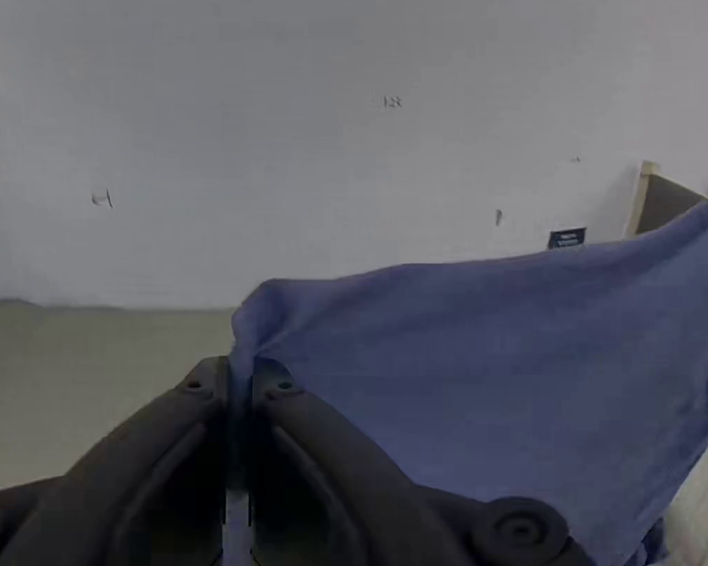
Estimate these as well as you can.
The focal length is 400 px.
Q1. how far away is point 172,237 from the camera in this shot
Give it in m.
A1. Roughly 0.799 m.

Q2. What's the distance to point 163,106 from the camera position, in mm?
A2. The depth is 653 mm.

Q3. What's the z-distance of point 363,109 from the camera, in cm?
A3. Its depth is about 78.0 cm.

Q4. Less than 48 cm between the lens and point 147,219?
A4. nope

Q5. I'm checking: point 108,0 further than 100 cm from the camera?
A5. nope

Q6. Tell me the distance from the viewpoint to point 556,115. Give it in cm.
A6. Around 94.0 cm.

